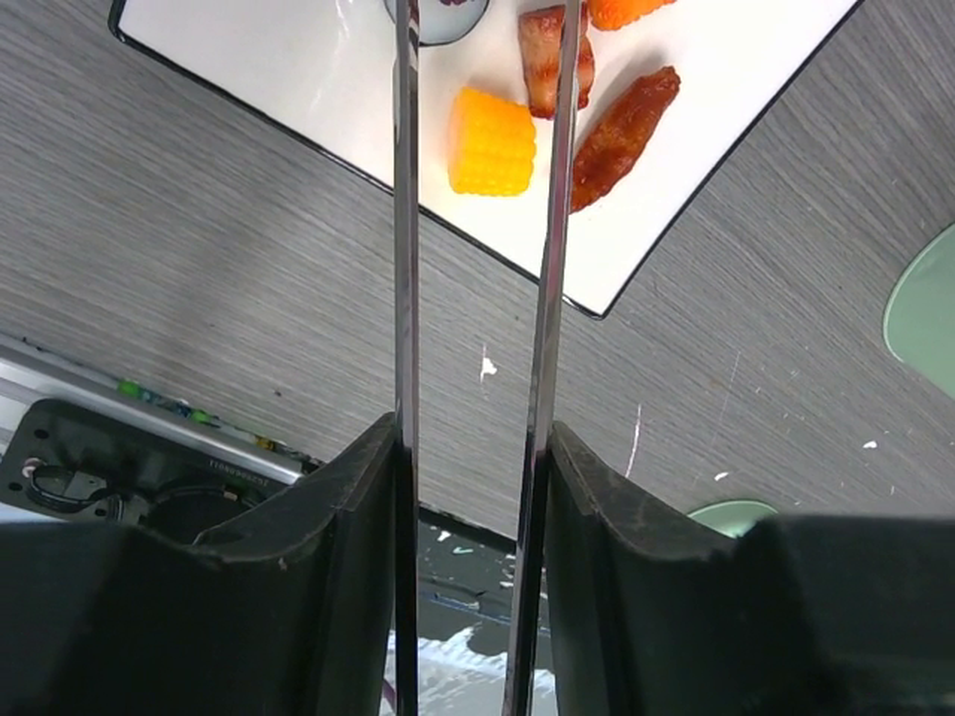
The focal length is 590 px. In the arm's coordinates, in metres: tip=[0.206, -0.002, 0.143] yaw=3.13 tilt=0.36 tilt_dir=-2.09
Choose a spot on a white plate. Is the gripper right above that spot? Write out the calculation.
White plate: pixel (309, 63)
Spot straight below the gripper: (418, 240)
Offset right in the image ≈ -0.036 m
Offset up in the image ≈ 0.074 m
Image right, in the arm's axes = (cos(yaw), sin(yaw)) = (cos(3.13), sin(3.13)) = (-1.000, 0.012)
Image up, in the arm's axes = (-sin(yaw), cos(yaw)) = (-0.012, -1.000)
Move = offset right × image right + offset up × image up = -0.036 × (-1.000, 0.012) + 0.074 × (-0.012, -1.000) = (0.035, -0.074) m
New position = tip + move = (0.206, -0.002) + (0.035, -0.074) = (0.241, -0.076) m
Distance to move = √(0.035² + (-0.074)²) = 0.082 m
Lined up (within 0.02 m)? 0.082 ≥ 0.02, so no
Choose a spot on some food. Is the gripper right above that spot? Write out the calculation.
Food: pixel (615, 145)
Spot straight below the gripper: (418, 240)
Offset right in the image ≈ 0.073 m
Offset up in the image ≈ 0.046 m
Image right, in the arm's axes = (cos(yaw), sin(yaw)) = (cos(3.13), sin(3.13)) = (-1.000, 0.012)
Image up, in the arm's axes = (-sin(yaw), cos(yaw)) = (-0.012, -1.000)
Move = offset right × image right + offset up × image up = 0.073 × (-1.000, 0.012) + 0.046 × (-0.012, -1.000) = (-0.074, -0.045) m
New position = tip + move = (0.206, -0.002) + (-0.074, -0.045) = (0.132, -0.047) m
Distance to move = √((-0.074)² + (-0.045)²) = 0.087 m
Lined up (within 0.02 m)? 0.087 ≥ 0.02, so no
